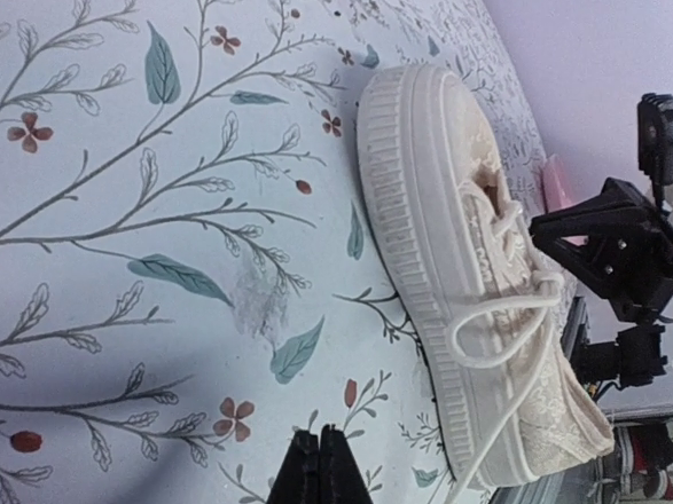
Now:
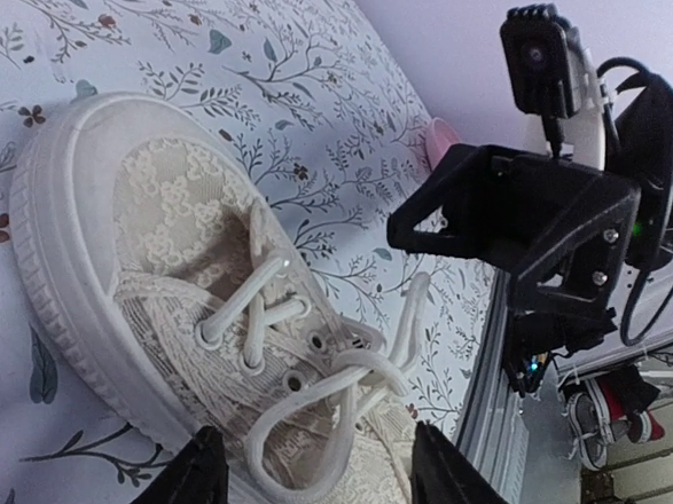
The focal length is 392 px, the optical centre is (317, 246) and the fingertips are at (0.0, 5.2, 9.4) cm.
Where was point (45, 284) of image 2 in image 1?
[401, 171]
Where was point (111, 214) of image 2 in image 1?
[462, 141]
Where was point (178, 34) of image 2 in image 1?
[412, 32]
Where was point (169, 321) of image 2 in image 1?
[483, 215]
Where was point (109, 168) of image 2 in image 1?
[461, 113]
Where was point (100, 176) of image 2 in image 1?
[459, 116]
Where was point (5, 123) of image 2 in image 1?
[330, 53]
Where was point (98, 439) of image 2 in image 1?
[378, 298]
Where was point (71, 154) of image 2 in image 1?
[441, 95]
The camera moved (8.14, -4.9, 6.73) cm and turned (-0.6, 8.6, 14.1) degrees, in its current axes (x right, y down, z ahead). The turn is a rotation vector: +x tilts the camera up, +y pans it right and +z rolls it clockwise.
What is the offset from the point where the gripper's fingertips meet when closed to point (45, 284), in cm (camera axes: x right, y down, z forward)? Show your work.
In image 1: (401, 171)
Lens distortion: too large to triangulate
Depth by eye: about 9.5 cm
Right of the camera: about -7.9 cm
Down from the camera: about 1.1 cm
From the fingertips = (right, down, depth) - fingertips = (-7.9, 1.1, 9.5) - (0.0, 5.2, 9.4) = (-7.9, -4.1, 0.1) cm
Would the fingertips close on that exact spot? no
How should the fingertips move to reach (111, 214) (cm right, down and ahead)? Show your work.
In image 1: (462, 141)
Lens distortion: too large to triangulate
Depth by eye: about 9.6 cm
Right of the camera: about -5.6 cm
Down from the camera: about -0.9 cm
From the fingertips = (right, down, depth) - fingertips = (-5.6, -0.9, 9.6) - (0.0, 5.2, 9.4) = (-5.6, -6.1, 0.2) cm
Would the fingertips close on that exact spot? no
